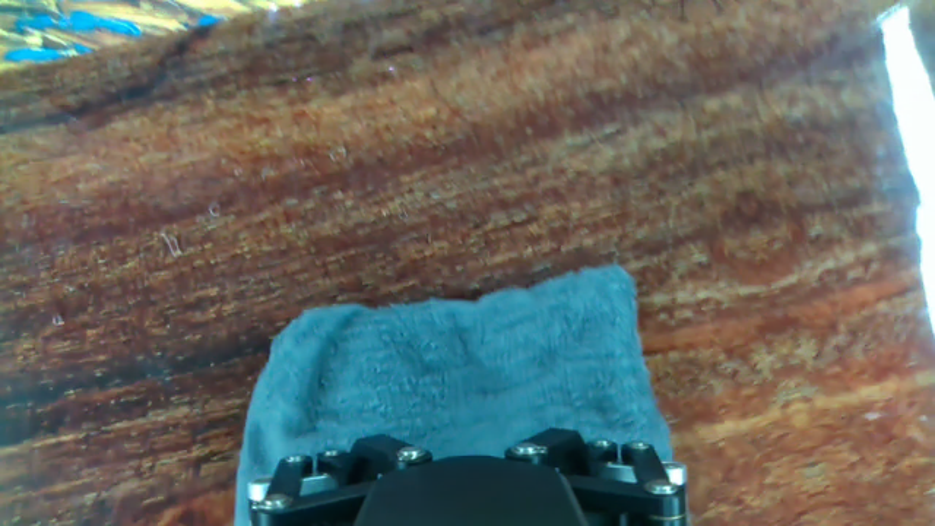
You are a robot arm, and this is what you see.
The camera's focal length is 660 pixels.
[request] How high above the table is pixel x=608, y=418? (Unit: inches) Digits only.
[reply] 1.3
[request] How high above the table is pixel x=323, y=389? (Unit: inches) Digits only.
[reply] 1.5
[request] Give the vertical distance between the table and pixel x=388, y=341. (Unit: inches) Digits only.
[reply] 1.2
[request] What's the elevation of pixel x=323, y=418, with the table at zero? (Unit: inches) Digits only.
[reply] 1.6
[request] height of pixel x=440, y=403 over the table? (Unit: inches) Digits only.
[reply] 0.9
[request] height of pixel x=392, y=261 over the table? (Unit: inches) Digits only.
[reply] 0.0
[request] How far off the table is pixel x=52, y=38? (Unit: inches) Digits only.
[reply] 0.0
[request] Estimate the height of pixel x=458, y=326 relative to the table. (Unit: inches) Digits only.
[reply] 0.8
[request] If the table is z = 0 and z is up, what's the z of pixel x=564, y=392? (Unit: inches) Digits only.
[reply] 1.1
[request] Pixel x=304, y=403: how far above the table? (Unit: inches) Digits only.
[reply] 1.8
